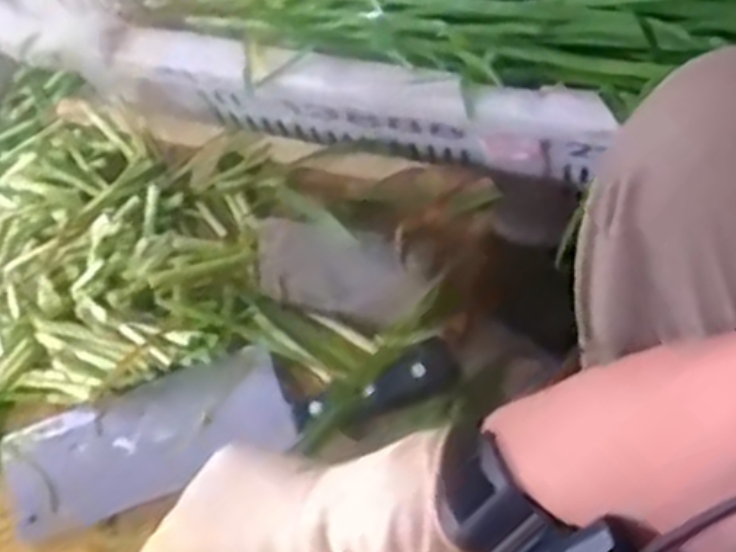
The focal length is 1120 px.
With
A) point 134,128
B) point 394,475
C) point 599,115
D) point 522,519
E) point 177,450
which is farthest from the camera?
point 134,128

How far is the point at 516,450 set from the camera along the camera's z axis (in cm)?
44.3

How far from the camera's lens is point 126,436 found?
70.6 centimetres

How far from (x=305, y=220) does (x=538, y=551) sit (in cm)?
34.5

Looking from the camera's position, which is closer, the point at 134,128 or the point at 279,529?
the point at 279,529

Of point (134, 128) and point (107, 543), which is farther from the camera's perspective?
point (134, 128)

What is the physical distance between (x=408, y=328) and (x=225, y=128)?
191mm

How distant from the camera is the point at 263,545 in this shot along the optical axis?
48.9 cm

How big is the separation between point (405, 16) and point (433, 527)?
1.087ft

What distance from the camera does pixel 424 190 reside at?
0.74m

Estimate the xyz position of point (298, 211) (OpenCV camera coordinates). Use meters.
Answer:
(-0.043, -0.040, 0.714)

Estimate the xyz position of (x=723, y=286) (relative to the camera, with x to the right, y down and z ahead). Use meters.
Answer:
(0.149, 0.004, 0.458)

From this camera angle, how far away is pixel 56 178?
0.76m

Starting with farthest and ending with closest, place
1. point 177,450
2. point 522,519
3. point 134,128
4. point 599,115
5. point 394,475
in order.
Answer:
1. point 134,128
2. point 177,450
3. point 599,115
4. point 394,475
5. point 522,519

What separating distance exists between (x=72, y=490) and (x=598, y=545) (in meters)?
0.41

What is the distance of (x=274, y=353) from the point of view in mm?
700

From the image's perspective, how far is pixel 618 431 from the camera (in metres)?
0.42

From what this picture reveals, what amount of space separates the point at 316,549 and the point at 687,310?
19.2 centimetres

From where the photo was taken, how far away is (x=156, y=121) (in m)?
0.77

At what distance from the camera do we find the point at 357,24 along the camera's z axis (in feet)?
2.19

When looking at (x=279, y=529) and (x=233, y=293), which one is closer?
(x=279, y=529)

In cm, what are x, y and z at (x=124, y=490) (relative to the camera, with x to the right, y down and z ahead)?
(-14.7, 13.0, 69.9)
